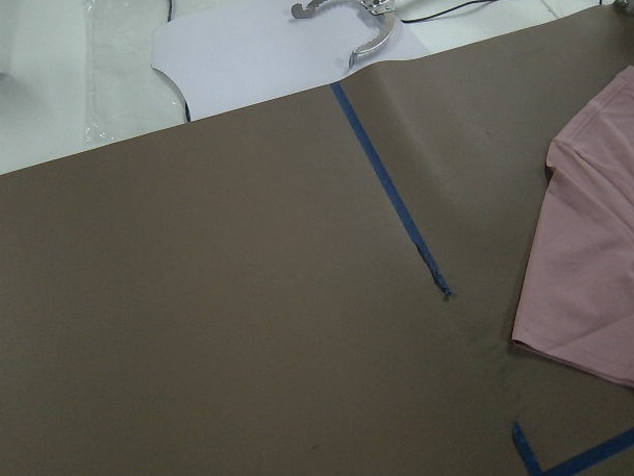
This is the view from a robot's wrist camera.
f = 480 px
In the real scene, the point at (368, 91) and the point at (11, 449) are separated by 443 mm, point to point.
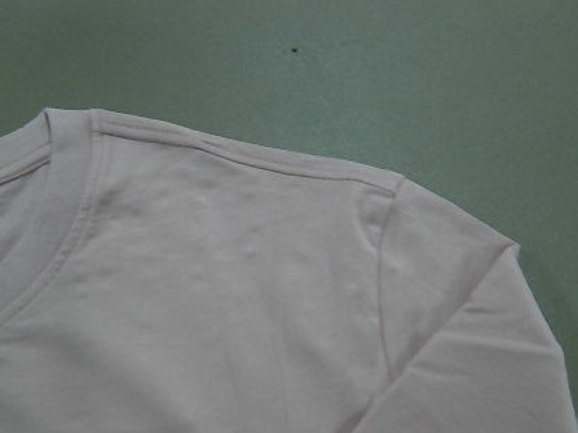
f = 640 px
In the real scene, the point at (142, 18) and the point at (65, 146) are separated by 85 mm, point to point.
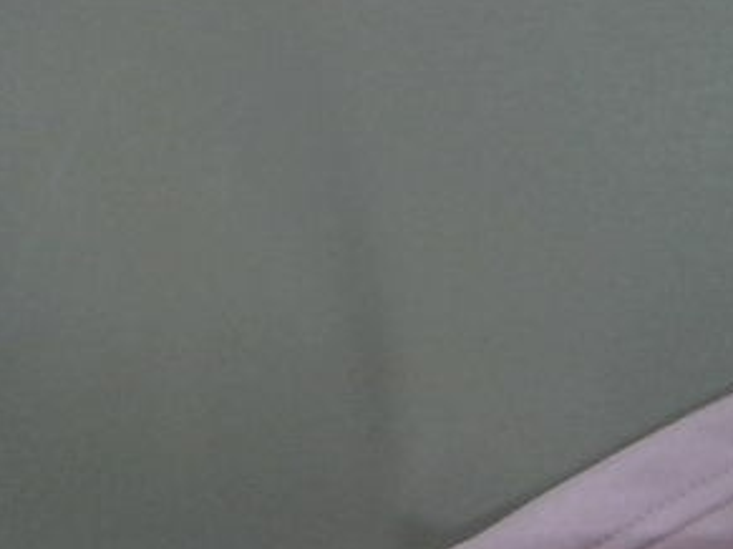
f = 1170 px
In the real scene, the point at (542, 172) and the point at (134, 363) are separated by 84 mm, point to point.
